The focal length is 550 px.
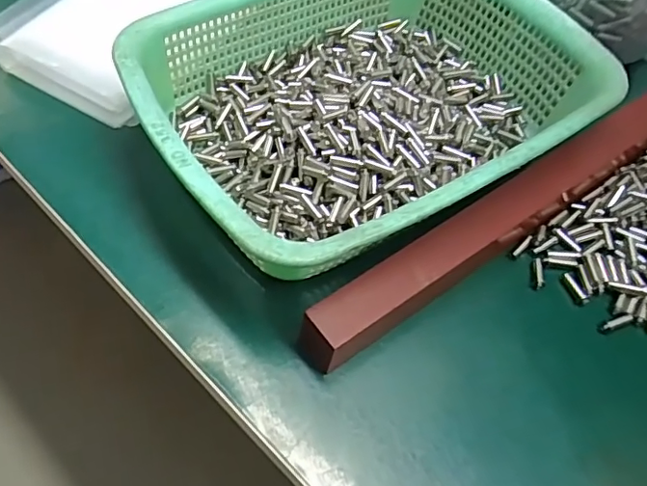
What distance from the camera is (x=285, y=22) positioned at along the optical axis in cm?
42.0

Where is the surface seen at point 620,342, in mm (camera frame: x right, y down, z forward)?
(171, 57, 352)

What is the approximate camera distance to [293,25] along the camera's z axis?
426 millimetres

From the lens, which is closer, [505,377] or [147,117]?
[147,117]

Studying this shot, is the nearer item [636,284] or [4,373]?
[636,284]

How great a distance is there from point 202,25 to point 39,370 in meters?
0.891

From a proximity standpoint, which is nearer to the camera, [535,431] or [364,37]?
[535,431]

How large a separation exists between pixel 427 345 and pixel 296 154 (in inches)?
5.56

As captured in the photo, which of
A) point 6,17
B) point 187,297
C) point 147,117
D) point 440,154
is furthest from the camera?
point 6,17

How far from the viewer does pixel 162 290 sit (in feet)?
1.096

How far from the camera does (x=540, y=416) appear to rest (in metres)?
0.326

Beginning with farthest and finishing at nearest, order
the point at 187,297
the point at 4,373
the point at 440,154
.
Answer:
the point at 4,373
the point at 440,154
the point at 187,297

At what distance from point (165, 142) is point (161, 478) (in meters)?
0.879

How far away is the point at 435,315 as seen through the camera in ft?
1.153

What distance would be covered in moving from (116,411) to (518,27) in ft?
3.100

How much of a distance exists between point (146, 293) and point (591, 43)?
33.4cm

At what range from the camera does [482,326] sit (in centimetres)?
35.1

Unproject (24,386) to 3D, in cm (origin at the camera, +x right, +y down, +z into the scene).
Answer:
(-56.8, 27.2, 101.1)

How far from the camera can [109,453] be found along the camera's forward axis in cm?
100.8

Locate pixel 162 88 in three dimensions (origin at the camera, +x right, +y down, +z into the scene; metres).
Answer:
(-0.115, -0.111, 0.379)

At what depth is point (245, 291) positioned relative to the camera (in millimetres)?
342

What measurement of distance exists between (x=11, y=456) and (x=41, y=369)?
156 mm

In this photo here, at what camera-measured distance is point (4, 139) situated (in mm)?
382
